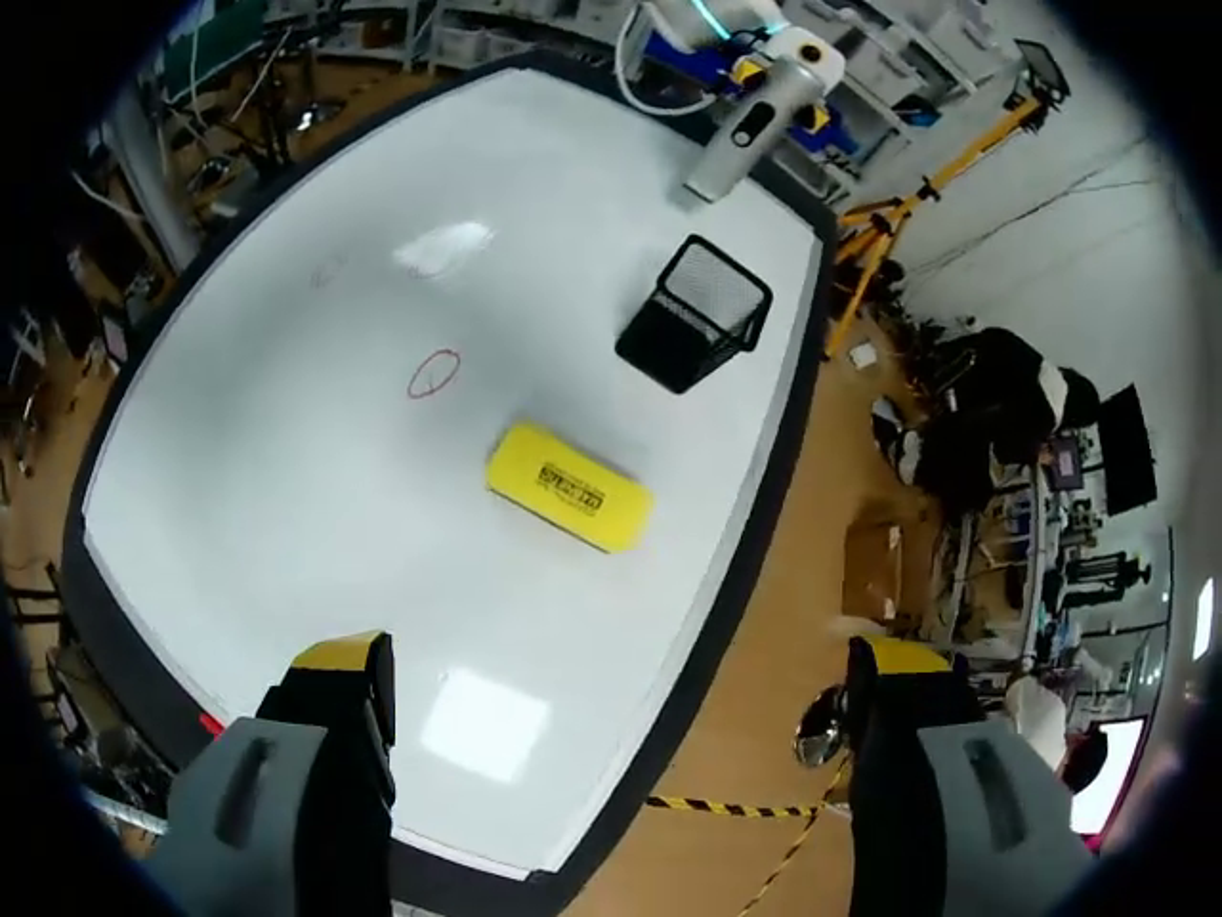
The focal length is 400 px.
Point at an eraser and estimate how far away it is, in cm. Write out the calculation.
Position in the image: (568, 488)
Edges: (495, 447), (644, 529)
Apparent size = √((644 − 495)² + (529 − 447)²) = 170 px
Real size ≈ 11.5 cm
Distance = focal length × real size / apparent size = 400 × 11.5 / 170 = 27.1 cm
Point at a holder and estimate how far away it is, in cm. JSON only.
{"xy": [692, 312], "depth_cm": 24.0}
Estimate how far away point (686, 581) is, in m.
0.305
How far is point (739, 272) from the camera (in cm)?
27.0
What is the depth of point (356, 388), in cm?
24.9
